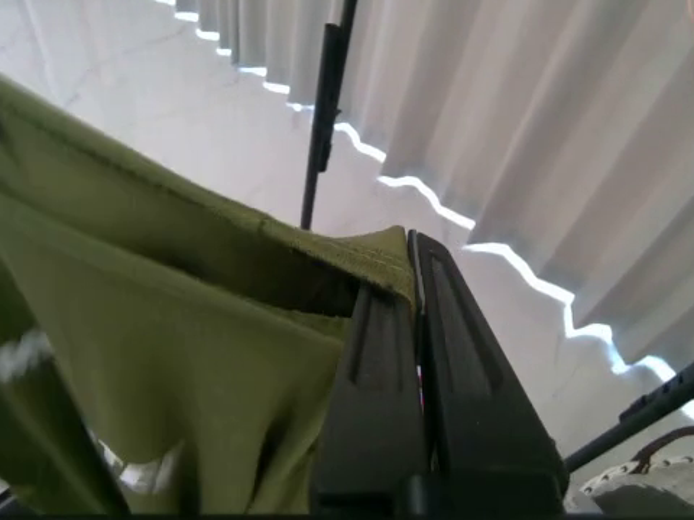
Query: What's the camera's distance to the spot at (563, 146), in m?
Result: 1.253 m
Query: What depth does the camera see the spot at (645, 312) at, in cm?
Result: 125.1 cm
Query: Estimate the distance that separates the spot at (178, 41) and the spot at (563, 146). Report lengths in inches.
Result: 68.0 in
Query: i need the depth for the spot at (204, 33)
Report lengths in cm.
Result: 216.5 cm
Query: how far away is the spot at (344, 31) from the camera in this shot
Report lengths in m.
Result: 0.750 m
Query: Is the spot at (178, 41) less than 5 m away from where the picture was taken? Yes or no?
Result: yes
